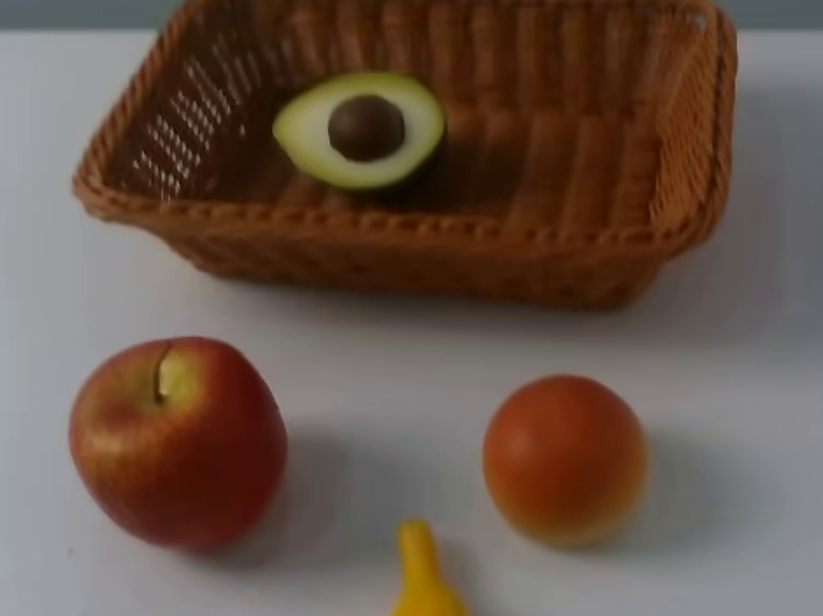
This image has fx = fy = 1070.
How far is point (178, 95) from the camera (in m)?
0.568
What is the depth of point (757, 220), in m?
0.549
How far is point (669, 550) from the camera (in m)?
0.427
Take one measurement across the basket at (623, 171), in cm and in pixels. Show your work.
Actual size: about 30.0 cm
Edges: (93, 136), (729, 152)
Apparent size = sqrt((729 - 93)^2 + (152 - 136)^2) = 636 px
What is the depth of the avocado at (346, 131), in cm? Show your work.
Actual size: about 9.0 cm
Edges: (274, 131), (444, 131)
Apparent size = 444 - 274 = 170 px
Depth = focal length * actual size / apparent size = 1070 * 9.0 / 170 = 56.6 cm
